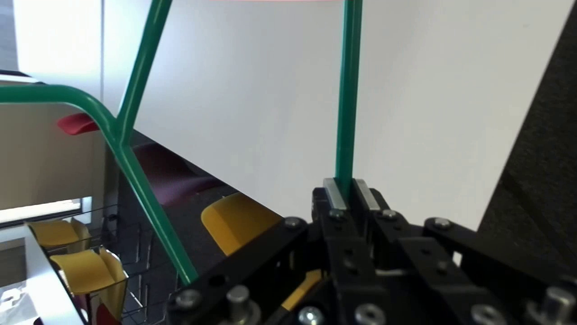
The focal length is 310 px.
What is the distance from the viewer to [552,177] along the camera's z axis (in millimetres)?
1005

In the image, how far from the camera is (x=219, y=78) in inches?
34.26

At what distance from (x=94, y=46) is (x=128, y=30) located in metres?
0.333

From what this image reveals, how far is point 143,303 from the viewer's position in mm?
2978

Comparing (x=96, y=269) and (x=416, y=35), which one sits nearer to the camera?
(x=416, y=35)

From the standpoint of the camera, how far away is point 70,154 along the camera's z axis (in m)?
3.064

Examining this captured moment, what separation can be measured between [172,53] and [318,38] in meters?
0.568

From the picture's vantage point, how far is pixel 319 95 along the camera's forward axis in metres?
0.667

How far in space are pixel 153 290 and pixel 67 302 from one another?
2.780 ft

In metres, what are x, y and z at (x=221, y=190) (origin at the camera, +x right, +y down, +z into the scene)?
(-0.432, 0.197, 2.123)

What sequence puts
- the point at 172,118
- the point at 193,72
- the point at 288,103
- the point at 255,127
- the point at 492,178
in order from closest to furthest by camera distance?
the point at 492,178
the point at 288,103
the point at 255,127
the point at 193,72
the point at 172,118

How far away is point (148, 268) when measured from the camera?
9.413ft

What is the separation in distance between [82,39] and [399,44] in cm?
154.1

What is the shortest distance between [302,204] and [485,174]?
0.375 metres

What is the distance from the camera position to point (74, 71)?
5.226 feet

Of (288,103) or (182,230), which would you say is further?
(182,230)

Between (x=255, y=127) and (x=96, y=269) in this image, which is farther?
(x=96, y=269)

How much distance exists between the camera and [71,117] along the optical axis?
71.59 inches

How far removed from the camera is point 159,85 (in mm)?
1083

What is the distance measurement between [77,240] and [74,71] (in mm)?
1593

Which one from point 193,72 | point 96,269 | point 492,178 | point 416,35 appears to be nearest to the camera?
point 492,178

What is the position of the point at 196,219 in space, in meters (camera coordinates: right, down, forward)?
(-0.666, 0.439, 2.358)

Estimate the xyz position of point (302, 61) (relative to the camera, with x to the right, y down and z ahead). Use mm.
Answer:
(42, -224, 685)
